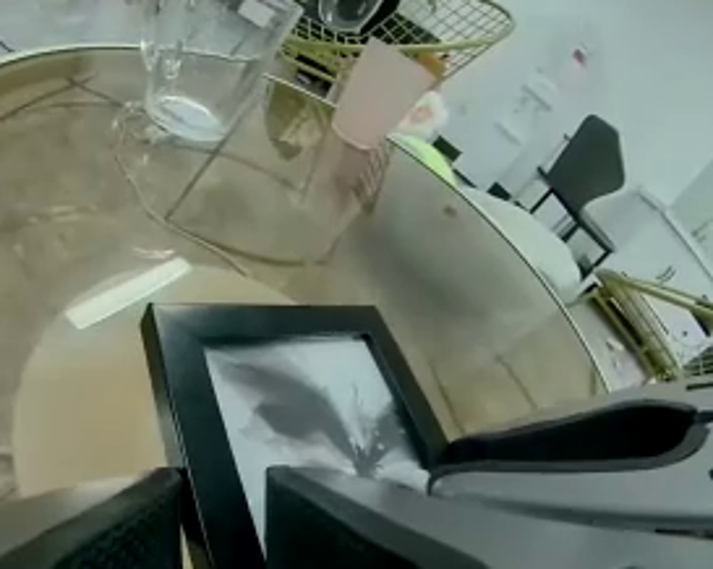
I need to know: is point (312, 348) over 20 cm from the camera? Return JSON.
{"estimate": false}
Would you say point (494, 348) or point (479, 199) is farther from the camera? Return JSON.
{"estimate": "point (479, 199)"}
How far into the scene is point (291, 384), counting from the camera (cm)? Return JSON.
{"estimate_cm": 13.2}
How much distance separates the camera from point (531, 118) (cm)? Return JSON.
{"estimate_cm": 245.4}
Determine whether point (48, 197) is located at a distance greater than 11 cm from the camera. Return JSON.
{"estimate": true}
